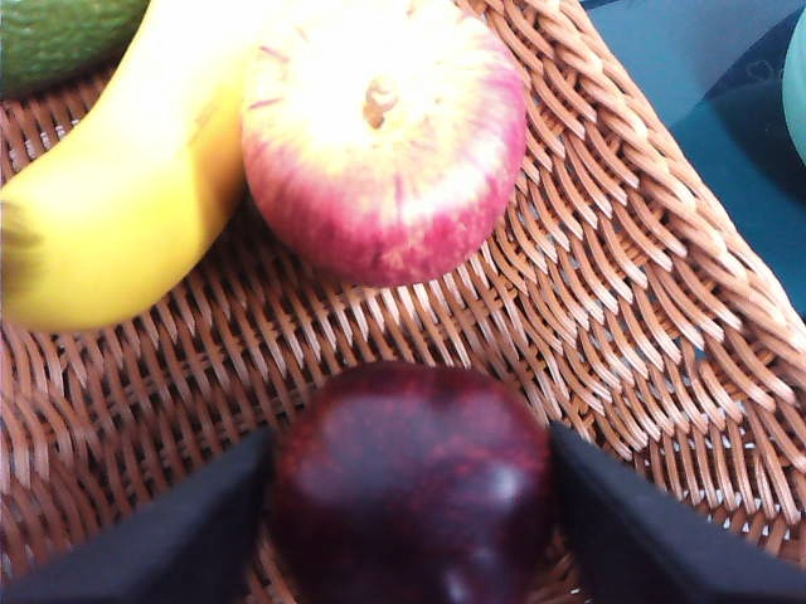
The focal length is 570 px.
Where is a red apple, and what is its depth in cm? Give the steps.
Position in the image: (384, 140)
Edges: (243, 144), (525, 144)
Span in the image = 525 - 243 = 282 px
True span ~ 6.2 cm
Distance = focal length * true span / span in the image = 570 * 6.2 / 282 = 12.5 cm
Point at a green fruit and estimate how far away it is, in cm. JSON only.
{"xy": [63, 30], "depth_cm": 15.8}
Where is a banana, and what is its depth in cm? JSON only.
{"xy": [127, 203], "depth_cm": 11.9}
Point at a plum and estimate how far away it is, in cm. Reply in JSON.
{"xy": [409, 483], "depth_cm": 9.9}
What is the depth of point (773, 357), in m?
0.129
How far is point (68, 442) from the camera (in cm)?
15.0
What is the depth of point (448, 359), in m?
0.173
